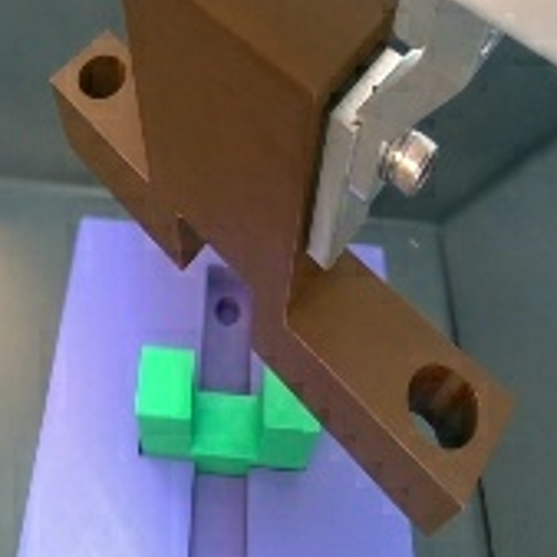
Input: Report the depth value at the spot at (275,420). Measure in inches.
Output: It's about 11.0 in away.
Input: Judging by depth only, is the spot at (509,301) nearer to the viewer than the spot at (209,542)? Answer yes or no.
Output: no
Input: Quick one: the spot at (387,545) or the spot at (430,51), which is farther out from the camera?
Output: It's the spot at (387,545).
Input: Range to the spot at (545,182) (inches)?
Output: I'd estimate 16.7 in.
Input: Let me know the depth of the spot at (281,87). Measure in inches.
Output: About 4.1 in from the camera.
Input: How far apart are the spot at (387,545) and the spot at (430,51) in real space, point to point (inches)?
Output: Roughly 10.6 in in a straight line.
